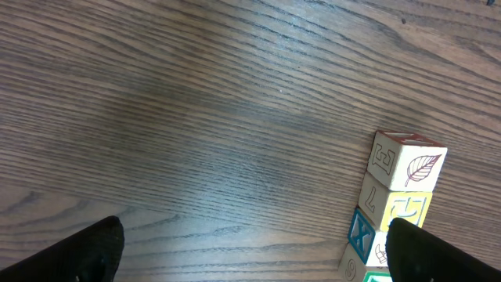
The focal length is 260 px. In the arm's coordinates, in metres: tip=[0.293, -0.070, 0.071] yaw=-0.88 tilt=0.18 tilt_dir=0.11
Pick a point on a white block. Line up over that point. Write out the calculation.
White block: at (408, 156)
Going straight down, the gripper lands at: (238, 154)
Error right in the image ≈ 0.099 m
Error up in the image ≈ 0.009 m
Image right, in the arm's axes = (cos(yaw), sin(yaw)) = (cos(-0.88), sin(-0.88)) = (0.637, -0.771)
Image up, in the arm's axes = (-sin(yaw), cos(yaw)) = (0.771, 0.637)
Move = error right · image right + error up · image up = 0.099 · (0.637, -0.771) + 0.009 · (0.771, 0.637) = (0.070, -0.071) m
Goal = tip + move = (0.293, -0.070) + (0.070, -0.071) = (0.363, -0.141) m
Length of the move = √(0.070² + (-0.071)²) = 0.100 m
Lined up already (within 0.02 m)? 0.100 ≥ 0.02, so no
